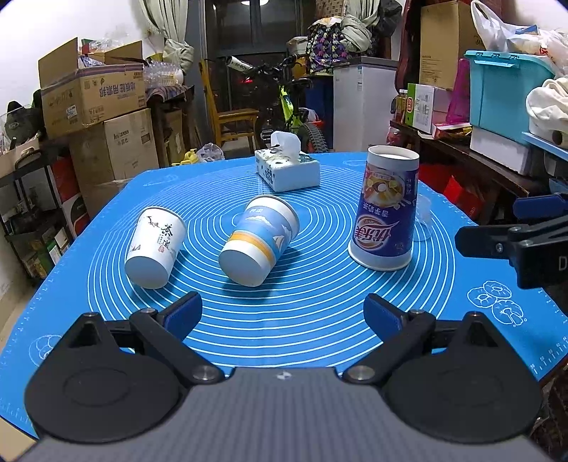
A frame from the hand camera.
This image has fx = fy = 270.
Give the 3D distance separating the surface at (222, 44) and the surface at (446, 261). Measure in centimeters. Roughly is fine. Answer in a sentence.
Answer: The vector from the surface at (222, 44) to the surface at (446, 261) has a length of 310 cm.
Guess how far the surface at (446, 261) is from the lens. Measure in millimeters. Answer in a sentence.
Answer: The surface at (446, 261) lies at roughly 275 mm from the camera.
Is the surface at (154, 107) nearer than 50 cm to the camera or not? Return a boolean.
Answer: false
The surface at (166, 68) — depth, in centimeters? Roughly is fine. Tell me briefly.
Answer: The surface at (166, 68) sits 112 cm from the camera.
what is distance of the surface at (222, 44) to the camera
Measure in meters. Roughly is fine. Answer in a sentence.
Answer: Along the camera's viewing axis, the surface at (222, 44) is 2.36 m out.
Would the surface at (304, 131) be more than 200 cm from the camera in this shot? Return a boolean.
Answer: false
